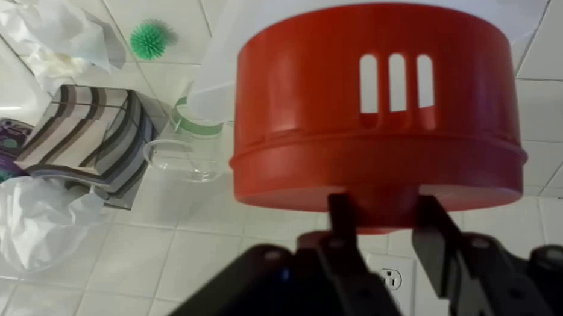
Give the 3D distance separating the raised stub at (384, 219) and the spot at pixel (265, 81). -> 6.3 cm.
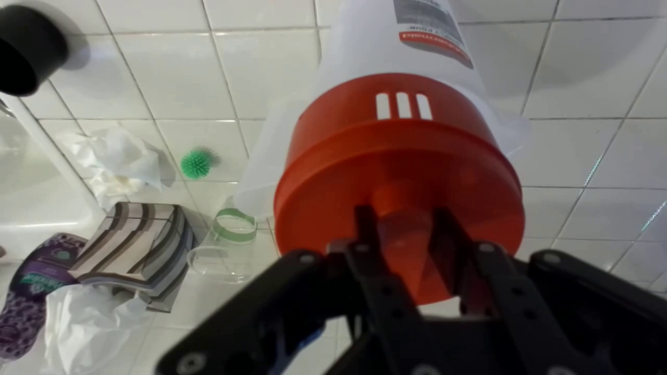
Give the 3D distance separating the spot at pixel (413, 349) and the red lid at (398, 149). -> 8.3 cm.
